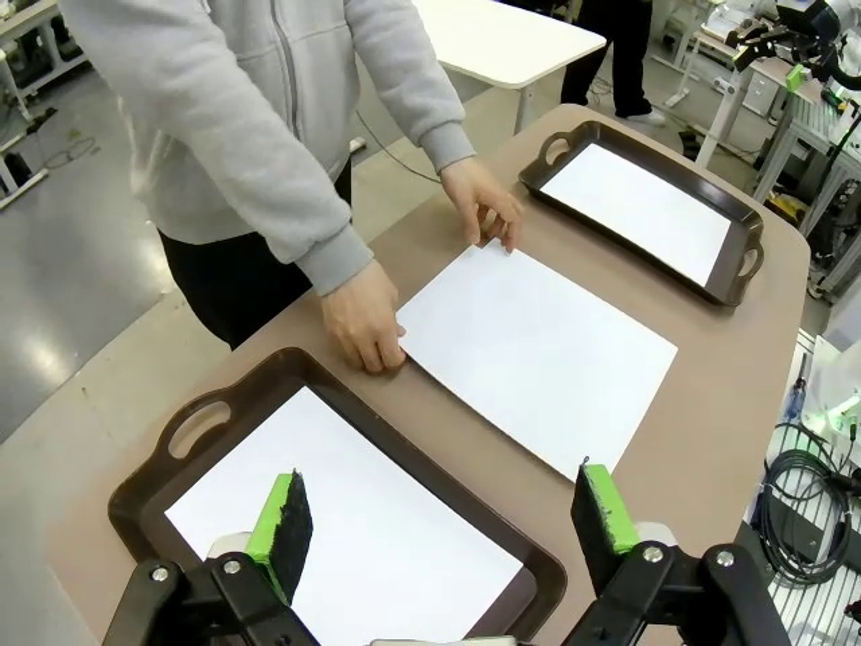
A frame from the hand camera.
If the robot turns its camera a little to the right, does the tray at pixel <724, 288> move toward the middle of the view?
Yes.
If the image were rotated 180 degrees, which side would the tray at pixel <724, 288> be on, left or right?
Left.
